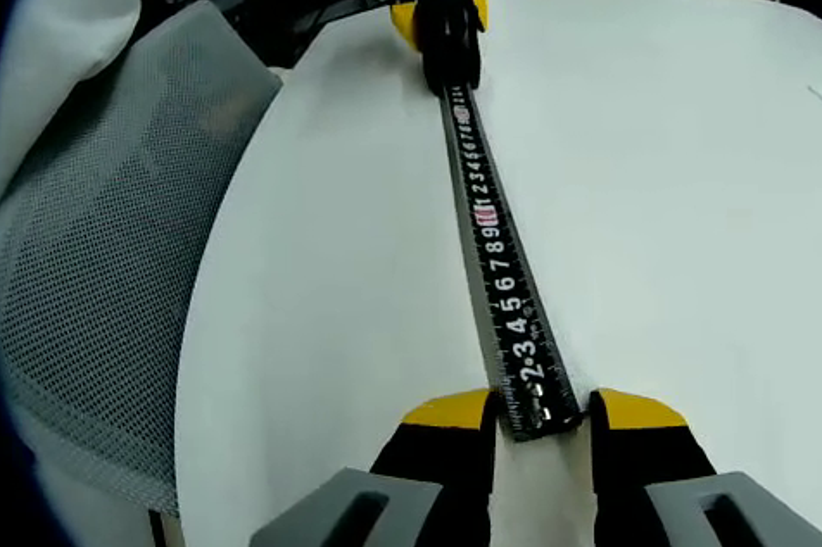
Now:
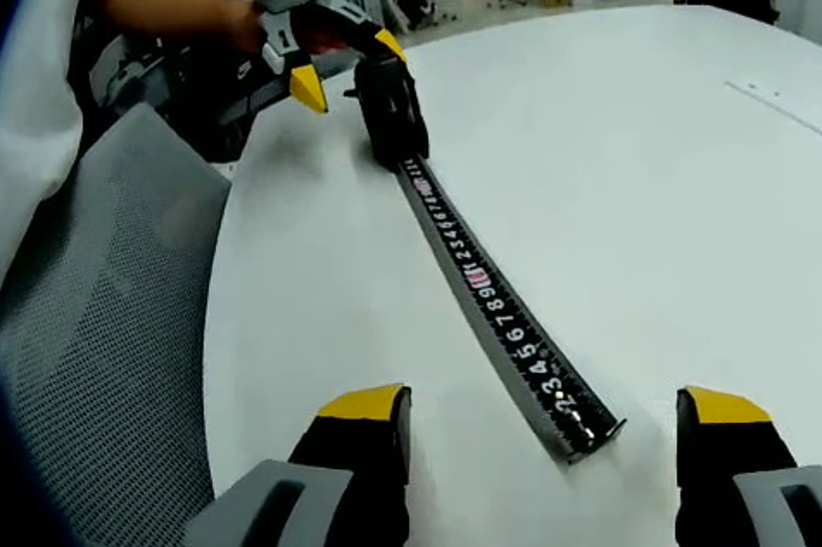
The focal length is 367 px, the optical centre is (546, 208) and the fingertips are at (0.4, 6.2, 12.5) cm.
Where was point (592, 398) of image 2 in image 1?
[561, 375]
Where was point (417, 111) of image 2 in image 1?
[472, 38]
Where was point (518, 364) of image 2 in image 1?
[496, 316]
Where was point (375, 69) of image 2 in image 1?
out of view
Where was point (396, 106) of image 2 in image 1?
[451, 29]
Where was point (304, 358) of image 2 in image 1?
[300, 263]
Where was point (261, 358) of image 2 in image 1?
[261, 256]
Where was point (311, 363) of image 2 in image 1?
[304, 269]
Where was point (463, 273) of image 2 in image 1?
[472, 207]
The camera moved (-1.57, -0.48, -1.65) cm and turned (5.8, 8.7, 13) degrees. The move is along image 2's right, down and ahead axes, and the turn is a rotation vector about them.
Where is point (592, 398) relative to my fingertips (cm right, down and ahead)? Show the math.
In image 1: (561, 375)
Lens distortion: significant, but it mostly cancels in the depth
With the camera's turn undone = (561, 375) rotated by (-5.8, -8.7, -13) degrees = (548, 420)
Shift in x = 548 − 592 = -44 px
Pixels from centre = 548 − 546 = 2 px
Depth = (focal length × move right − pixels from centre × move ahead) ÷ shift = (367 × (-1.57) − 2 × (-1.65)) ÷ (-44) = (-576.19 − (-3.3)) ÷ (-44) = -572.89 ÷ (-44) = 13.0 cm
Right of the camera ≈ 1.8 cm
Down from the camera ≈ 7.5 cm
Offset = (right, down, depth) − fingertips = (1.8, 7.5, 13.0) − (0.4, 6.2, 12.5) = (1.4, 1.3, 0.5) cm
Between the fingers? maybe
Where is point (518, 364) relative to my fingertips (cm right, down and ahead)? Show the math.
In image 1: (496, 316)
Lens distortion: small
With the camera's turn undone = (496, 316) rotated by (-5.8, -8.7, -13) degrees = (467, 377)
Shift in x = 467 − 518 = -51 px
Pixels from centre = 467 − 546 = -79 px
Depth = (focal length × move right − pixels from centre × move ahead) ÷ shift = (367 × (-1.57) − (-79) × (-1.65)) ÷ (-51) = (-576.19 − 130.35) ÷ (-51) = -706.54 ÷ (-51) = 13.9 cm
Right of the camera ≈ -1.1 cm
Down from the camera ≈ 6.3 cm
Offset = (right, down, depth) − fingertips = (-1.1, 6.3, 13.9) − (0.4, 6.2, 12.5) = (-1.5, 0.1, 1.4) cm
Between the fingers? maybe
